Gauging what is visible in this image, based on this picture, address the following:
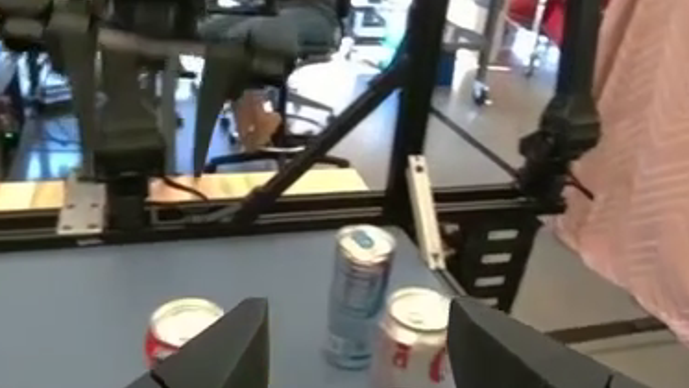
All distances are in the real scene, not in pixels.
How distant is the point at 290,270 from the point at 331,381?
0.19 m

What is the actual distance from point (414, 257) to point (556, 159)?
279mm

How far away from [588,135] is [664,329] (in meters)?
1.62

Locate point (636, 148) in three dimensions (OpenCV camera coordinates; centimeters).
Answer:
(106.8, -16.3, 227.5)

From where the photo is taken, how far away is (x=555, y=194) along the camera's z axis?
0.93 m

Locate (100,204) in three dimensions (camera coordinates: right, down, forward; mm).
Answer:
(-324, 14, 771)

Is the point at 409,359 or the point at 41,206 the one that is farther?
the point at 41,206

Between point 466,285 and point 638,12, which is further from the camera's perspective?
point 638,12

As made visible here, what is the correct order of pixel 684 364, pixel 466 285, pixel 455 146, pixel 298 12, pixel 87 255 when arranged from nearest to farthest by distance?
pixel 87 255 → pixel 466 285 → pixel 684 364 → pixel 298 12 → pixel 455 146

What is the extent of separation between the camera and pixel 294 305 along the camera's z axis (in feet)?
2.20

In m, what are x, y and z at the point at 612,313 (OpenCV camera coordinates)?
(0.975, 0.438, 2.231)

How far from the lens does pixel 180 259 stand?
2.365 feet

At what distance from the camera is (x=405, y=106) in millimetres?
781

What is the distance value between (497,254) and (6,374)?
68.9 centimetres

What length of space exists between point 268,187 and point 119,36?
0.43 meters

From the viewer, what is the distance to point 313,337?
630mm

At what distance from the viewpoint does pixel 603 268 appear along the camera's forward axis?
2.45 m

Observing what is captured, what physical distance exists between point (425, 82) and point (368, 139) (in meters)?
2.47

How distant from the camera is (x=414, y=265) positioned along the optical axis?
2.539 ft

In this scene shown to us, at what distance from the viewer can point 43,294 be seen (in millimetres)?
628

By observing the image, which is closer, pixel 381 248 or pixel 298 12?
pixel 381 248

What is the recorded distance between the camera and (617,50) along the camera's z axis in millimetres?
2328

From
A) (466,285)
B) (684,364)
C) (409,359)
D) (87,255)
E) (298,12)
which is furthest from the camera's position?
(298,12)
